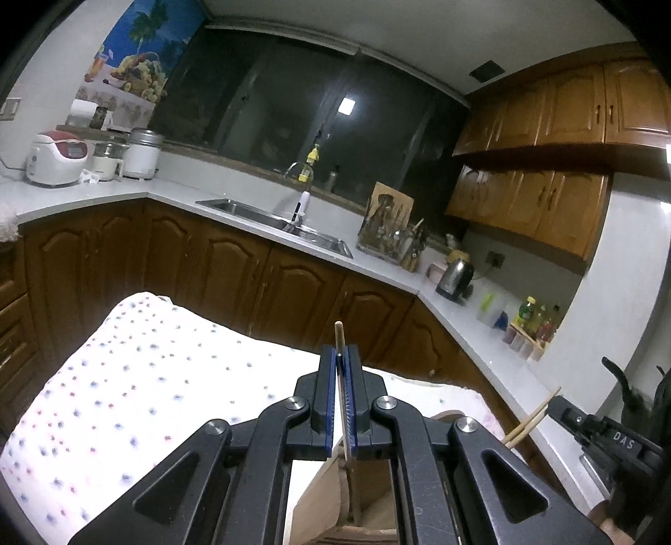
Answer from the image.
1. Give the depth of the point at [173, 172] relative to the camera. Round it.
Approximately 147 centimeters.
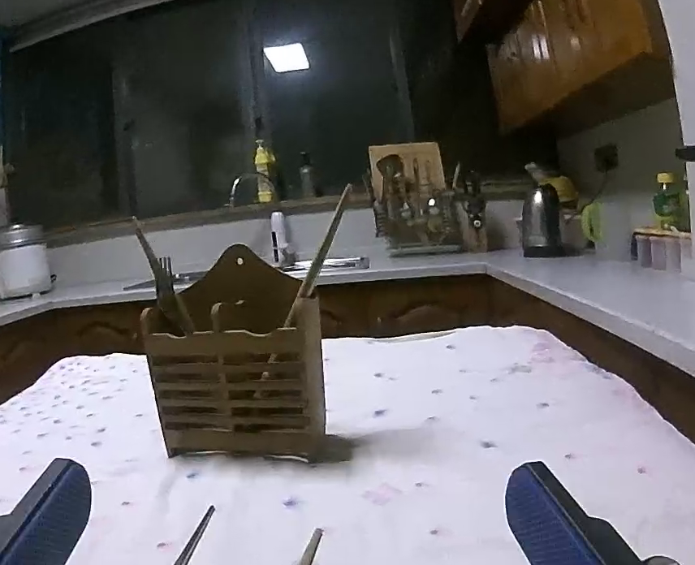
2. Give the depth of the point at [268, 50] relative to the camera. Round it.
Approximately 200 centimeters.
